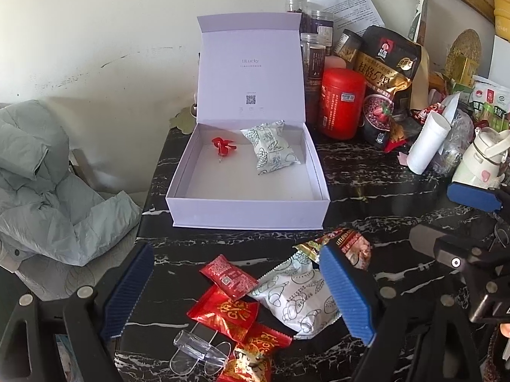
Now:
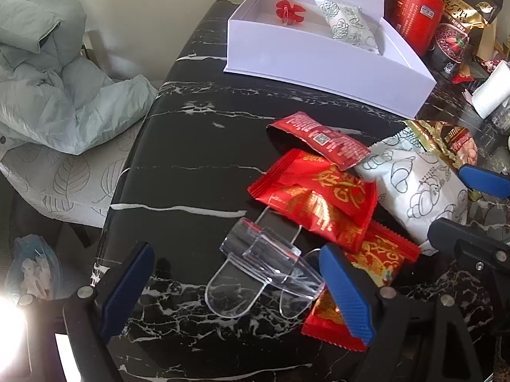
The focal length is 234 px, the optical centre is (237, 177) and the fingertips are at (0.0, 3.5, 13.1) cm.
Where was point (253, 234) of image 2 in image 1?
[187, 337]
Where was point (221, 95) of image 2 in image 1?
[172, 248]
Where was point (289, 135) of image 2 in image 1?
[209, 279]
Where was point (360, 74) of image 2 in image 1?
[264, 215]
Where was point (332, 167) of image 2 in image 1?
[229, 299]
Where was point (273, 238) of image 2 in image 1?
[198, 339]
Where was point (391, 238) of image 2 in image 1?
[271, 333]
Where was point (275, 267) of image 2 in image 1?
[201, 352]
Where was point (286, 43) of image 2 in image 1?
[206, 208]
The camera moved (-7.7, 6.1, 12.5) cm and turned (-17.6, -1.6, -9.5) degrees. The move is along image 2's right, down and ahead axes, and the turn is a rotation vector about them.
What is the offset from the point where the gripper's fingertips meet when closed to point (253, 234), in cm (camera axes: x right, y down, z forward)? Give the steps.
Same point in image 1: (187, 337)
Lens distortion: too large to triangulate
Depth ≈ 12.6 cm
Right of the camera = (x - centre x) · depth / focal length = (253 - 237) · 12.6 / 234 = 0.9 cm
Down from the camera = (y - centre y) · depth / focal length = (234 - 177) · 12.6 / 234 = 3.1 cm
Offset = (right, down, depth) - fingertips = (0.9, 3.1, 12.6) - (0.0, 3.5, 13.1) = (0.9, -0.4, -0.5) cm
Between the fingers? yes
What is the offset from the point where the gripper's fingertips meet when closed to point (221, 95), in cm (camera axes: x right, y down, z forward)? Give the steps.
Same point in image 1: (172, 248)
Lens distortion: too large to triangulate
Depth ≈ 20.6 cm
Right of the camera ≈ -1.5 cm
Down from the camera ≈ -7.6 cm
Offset = (right, down, depth) - fingertips = (-1.5, -7.6, 20.6) - (0.0, 3.5, 13.1) = (-1.5, -11.1, 7.5) cm
Between the fingers? no
